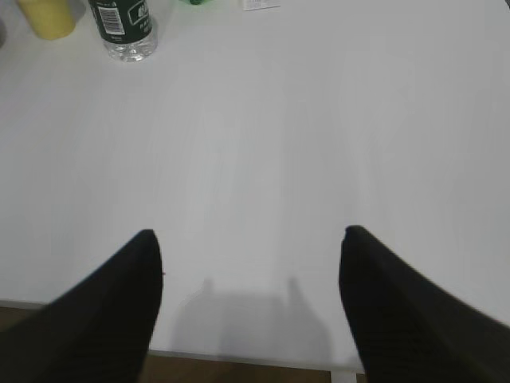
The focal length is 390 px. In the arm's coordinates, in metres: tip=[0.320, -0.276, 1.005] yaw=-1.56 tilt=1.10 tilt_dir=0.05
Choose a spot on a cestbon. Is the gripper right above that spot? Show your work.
Cestbon: at (126, 27)
Going straight down, the gripper lands at: (269, 377)
Offset right in the picture ≈ -0.124 m
Offset up in the picture ≈ 0.293 m
Picture right, in the arm's axes = (cos(yaw), sin(yaw)) = (cos(-1.56), sin(-1.56)) = (0.011, -1.000)
Picture up, in the arm's axes = (-sin(yaw), cos(yaw)) = (1.000, 0.011)
Move = offset right × picture right + offset up × picture up = -0.124 × (0.011, -1.000) + 0.293 × (1.000, 0.011) = (0.292, 0.127) m
Goal = tip + move = (0.320, -0.276) + (0.292, 0.127) = (0.612, -0.149) m
Length of the move = √(0.292² + 0.127²) = 0.318 m
Lined up (within 0.02 m)? 0.318 ≥ 0.02, so no
